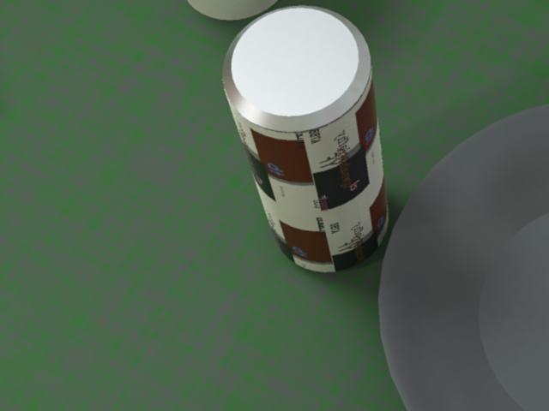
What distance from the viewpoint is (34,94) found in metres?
0.574

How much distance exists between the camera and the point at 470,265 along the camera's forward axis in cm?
49.3

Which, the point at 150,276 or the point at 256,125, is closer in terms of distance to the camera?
the point at 256,125

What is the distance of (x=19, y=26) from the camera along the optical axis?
59.4cm

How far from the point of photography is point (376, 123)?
0.431m

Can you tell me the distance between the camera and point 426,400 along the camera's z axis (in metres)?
0.456

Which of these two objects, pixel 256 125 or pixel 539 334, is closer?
pixel 256 125

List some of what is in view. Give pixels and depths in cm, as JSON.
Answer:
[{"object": "can", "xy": [310, 134], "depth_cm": 39.5}]

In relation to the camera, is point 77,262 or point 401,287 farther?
point 77,262

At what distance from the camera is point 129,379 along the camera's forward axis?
499 mm

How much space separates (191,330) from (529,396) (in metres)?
0.148

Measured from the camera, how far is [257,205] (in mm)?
528

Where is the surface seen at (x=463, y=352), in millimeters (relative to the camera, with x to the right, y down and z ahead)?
(79, 61, 476)

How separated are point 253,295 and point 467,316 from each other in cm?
9.5

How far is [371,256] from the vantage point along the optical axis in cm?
50.9

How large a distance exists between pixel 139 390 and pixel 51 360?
44 millimetres

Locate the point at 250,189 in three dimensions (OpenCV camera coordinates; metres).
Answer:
(-0.011, -0.007, 0.533)

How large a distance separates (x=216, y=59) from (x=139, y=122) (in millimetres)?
50
